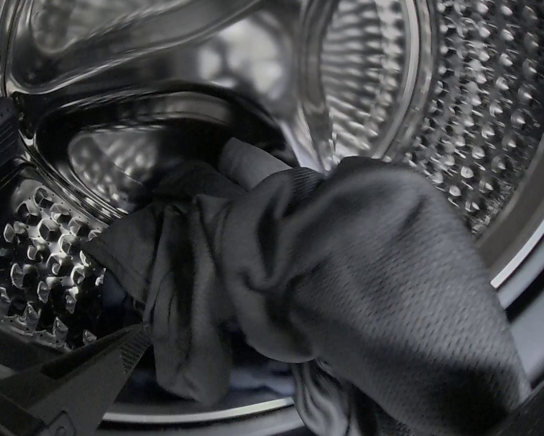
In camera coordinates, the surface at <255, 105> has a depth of 20 centimetres.
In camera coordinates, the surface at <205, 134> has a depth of 22 centimetres.
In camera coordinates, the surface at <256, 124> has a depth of 22 centimetres.
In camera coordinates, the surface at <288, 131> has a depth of 23 centimetres.
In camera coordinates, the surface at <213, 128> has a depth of 21 centimetres.
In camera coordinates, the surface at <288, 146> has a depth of 25 centimetres.
